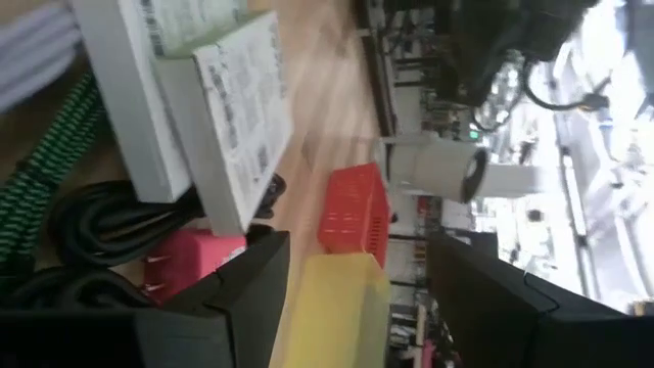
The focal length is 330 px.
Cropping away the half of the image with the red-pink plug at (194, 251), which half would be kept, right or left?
right
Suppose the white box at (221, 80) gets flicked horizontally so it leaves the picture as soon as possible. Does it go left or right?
left
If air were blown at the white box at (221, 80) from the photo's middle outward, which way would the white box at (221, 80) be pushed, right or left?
left
